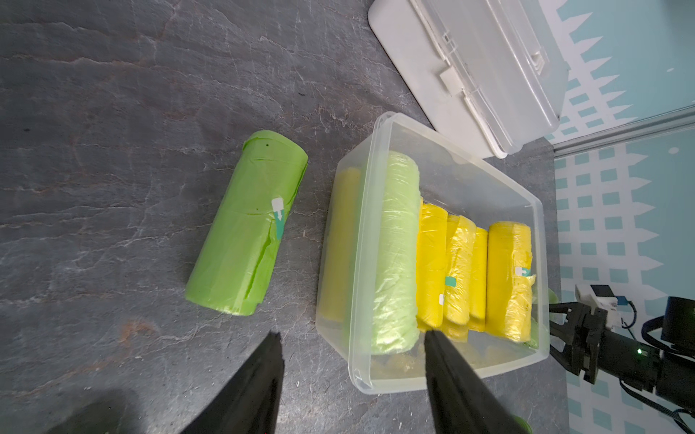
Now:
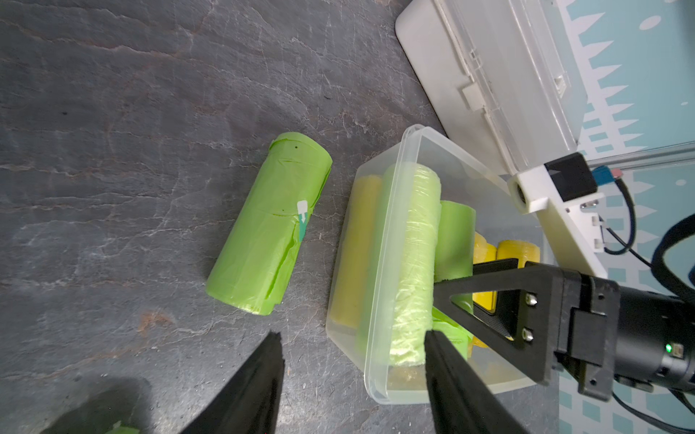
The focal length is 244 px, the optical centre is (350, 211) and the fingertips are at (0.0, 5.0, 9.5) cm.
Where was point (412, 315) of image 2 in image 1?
[397, 303]
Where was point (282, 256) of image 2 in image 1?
[259, 255]
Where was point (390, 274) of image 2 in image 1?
[368, 264]
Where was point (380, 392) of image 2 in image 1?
[364, 382]
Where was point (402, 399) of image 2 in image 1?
[389, 388]
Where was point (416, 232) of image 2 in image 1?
[398, 221]
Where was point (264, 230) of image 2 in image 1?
[239, 230]
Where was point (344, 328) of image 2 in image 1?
[332, 323]
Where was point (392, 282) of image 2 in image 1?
[370, 272]
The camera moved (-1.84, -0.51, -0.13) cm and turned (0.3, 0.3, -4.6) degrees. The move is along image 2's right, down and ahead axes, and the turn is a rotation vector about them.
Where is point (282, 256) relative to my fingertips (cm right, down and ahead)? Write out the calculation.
Same point in image 1: (259, 255)
Lens distortion: small
Without the rotation = (259, 255) rotated by (-0.3, -0.3, 4.6) degrees = (254, 249)
Shift in x = 254 - 282 = -28 px
Pixels from centre = 254 - 350 = -96 px
Depth = (focal length × move right - pixels from centre × move ahead) / shift = (244 × (-1.84) - (-96) × (-0.13)) / (-28) = (-448.96 - 12.48) / (-28) = -461.44 / (-28) = 16.5 cm
Right of the camera = (x - centre x) × depth / focal length = (282 - 350) × 16.5 / 244 = -4.6 cm
Down from the camera = (y - centre y) × depth / focal length = (256 - 211) × 16.5 / 244 = 3.0 cm
Offset = (right, down, depth) - fingertips = (-4.6, 3.0, 16.5) - (0.0, 5.0, 9.5) = (-4.6, -2.0, 7.0) cm
Between the fingers? no
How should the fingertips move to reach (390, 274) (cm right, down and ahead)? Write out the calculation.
Same point in image 1: (368, 264)
Lens distortion: small
Without the rotation = (368, 264) rotated by (-0.3, -0.3, 4.6) degrees = (362, 267)
Shift in x = 362 - 390 = -28 px
Pixels from centre = 362 - 350 = 12 px
Depth = (focal length × move right - pixels from centre × move ahead) / shift = (244 × (-1.84) - 12 × (-0.13)) / (-28) = (-448.96 - (-1.56)) / (-28) = -447.4 / (-28) = 16.0 cm
Right of the camera ≈ 2.6 cm
Down from the camera ≈ 3.9 cm
Offset = (right, down, depth) - fingertips = (2.6, 3.9, 16.0) - (0.0, 5.0, 9.5) = (2.6, -1.1, 6.5) cm
Between the fingers? no
